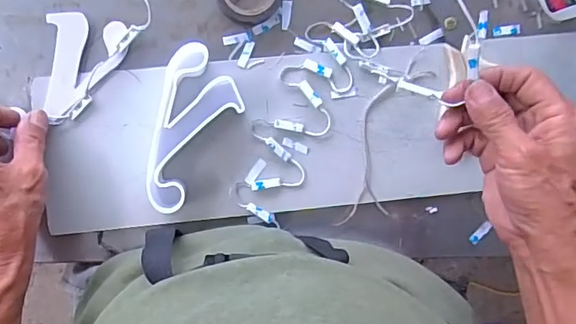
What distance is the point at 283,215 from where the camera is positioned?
46.9 cm

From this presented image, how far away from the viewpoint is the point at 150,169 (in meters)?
0.408

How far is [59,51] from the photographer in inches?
16.53

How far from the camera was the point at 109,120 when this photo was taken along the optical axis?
1.414 feet

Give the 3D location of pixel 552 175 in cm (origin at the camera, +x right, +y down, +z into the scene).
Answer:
(17.2, 1.0, 34.6)

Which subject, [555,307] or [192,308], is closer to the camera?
[192,308]

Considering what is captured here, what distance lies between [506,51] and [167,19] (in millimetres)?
305

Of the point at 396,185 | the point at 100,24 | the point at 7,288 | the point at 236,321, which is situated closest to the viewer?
the point at 236,321

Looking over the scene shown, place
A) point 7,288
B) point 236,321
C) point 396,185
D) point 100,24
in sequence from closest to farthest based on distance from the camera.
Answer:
point 236,321 < point 7,288 < point 100,24 < point 396,185

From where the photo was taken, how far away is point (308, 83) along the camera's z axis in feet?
1.485

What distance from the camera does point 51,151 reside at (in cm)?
42.4

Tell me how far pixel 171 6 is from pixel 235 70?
3.08 inches

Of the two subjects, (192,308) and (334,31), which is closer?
(192,308)

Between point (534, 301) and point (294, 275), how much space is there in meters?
0.186

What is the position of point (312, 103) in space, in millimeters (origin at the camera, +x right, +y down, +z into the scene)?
(20, -51, 451)

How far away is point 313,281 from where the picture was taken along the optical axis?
0.296m

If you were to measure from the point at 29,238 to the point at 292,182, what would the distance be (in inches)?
8.80

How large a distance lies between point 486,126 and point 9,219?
13.71 inches

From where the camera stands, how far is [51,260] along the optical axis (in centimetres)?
44.1

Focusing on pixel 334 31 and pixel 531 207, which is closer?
pixel 531 207

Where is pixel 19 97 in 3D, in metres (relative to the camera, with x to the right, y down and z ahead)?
(-0.232, -0.056, 0.422)

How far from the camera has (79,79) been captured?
0.425m

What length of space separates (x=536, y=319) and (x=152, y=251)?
0.907 feet
